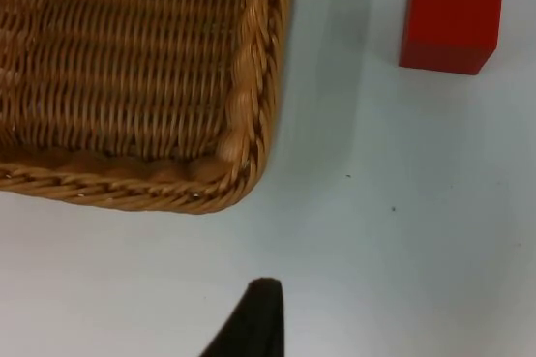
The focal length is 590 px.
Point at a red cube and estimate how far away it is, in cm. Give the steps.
Position in the image: (452, 14)
Endpoints: (406, 11), (499, 21)
Span in the image = √((499 - 406)² + (21 - 11)²) = 94 px
Actual span ≈ 5.1 cm
Depth = focal length · actual span / span in the image = 590 · 5.1 / 94 = 32.0 cm
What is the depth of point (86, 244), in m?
0.364
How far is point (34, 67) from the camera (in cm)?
37.8
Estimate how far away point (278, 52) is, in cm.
32.4
